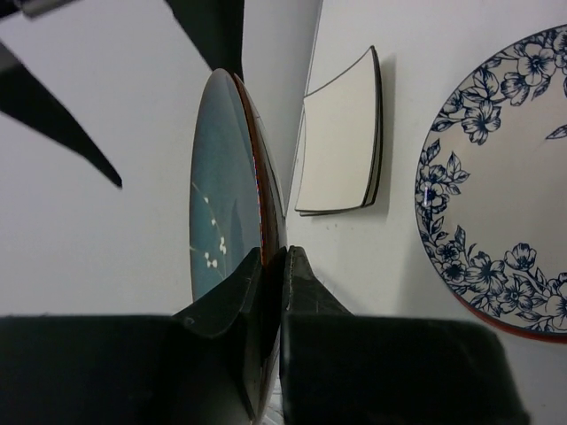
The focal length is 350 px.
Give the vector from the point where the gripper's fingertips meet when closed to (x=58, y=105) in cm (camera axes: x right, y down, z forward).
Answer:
(-9.6, -6.6, 0.3)

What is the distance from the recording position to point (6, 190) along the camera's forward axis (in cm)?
61.9

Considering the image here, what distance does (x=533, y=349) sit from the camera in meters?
0.266

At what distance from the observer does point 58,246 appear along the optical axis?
0.672 m

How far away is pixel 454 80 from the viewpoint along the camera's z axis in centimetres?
36.0

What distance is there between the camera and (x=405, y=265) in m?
0.405

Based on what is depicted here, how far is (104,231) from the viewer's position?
698 millimetres

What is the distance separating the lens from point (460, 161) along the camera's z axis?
0.315 meters

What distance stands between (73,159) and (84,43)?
0.209 metres

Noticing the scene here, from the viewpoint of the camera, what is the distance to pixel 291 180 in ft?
2.458

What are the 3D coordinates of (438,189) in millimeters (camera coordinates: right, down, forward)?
(147, -27, 333)

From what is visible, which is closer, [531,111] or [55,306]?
[531,111]

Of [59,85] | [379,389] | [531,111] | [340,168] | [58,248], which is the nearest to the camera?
[379,389]

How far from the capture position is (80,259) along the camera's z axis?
694 mm

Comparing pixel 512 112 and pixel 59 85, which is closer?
pixel 512 112

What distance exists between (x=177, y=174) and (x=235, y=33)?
1.843 feet

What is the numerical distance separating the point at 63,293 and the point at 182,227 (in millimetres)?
270

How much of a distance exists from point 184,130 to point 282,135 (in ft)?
0.695

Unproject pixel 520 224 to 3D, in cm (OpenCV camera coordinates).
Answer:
(18.3, 0.6, 26.7)

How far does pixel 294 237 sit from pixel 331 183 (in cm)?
20.4

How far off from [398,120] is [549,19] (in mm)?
179

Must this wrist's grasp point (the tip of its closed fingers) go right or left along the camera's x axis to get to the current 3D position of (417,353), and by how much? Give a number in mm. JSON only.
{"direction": "right", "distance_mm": 18}

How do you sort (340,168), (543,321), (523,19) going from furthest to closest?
(340,168) → (523,19) → (543,321)

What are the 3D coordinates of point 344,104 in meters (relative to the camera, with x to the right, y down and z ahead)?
(0.086, -0.166, 0.510)

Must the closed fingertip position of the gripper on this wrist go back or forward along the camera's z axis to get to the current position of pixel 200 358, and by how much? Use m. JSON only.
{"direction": "back", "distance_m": 0.101}

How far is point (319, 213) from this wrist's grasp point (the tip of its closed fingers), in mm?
423

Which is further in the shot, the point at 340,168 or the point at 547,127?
the point at 340,168
